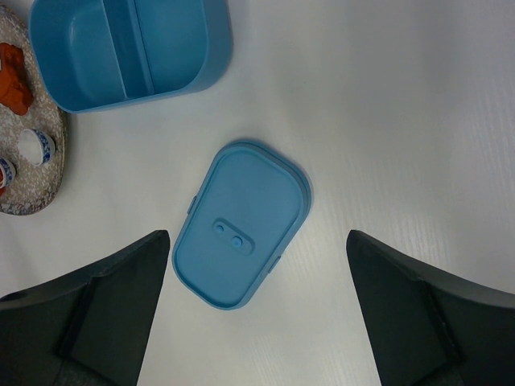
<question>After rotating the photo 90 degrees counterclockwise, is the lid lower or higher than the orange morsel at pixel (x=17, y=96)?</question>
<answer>higher</answer>
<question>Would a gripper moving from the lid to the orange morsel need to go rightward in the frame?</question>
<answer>no</answer>
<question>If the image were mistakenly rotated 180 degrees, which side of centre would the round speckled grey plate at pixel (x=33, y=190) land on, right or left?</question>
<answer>right</answer>
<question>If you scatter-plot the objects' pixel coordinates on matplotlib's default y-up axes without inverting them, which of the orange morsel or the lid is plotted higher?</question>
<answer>the lid</answer>
